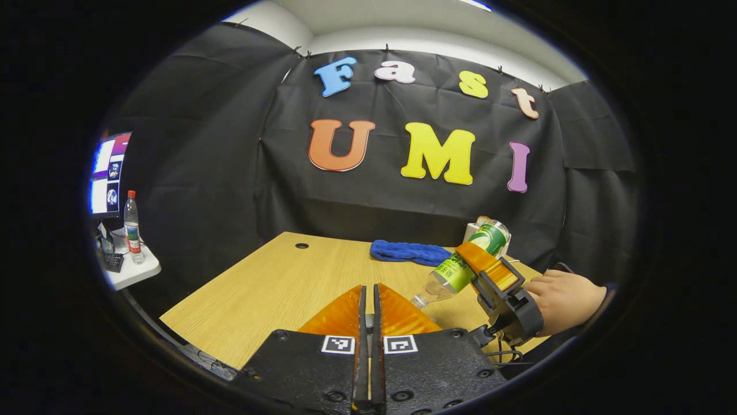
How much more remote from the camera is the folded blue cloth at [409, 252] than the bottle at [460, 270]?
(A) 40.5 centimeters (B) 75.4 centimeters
A
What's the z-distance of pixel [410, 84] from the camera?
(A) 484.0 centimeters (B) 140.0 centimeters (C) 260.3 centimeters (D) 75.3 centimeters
D
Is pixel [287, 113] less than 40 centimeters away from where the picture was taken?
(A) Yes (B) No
B
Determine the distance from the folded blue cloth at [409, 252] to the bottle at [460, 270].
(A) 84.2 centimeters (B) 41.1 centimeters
B
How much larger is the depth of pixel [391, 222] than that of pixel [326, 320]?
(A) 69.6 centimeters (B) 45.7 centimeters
A
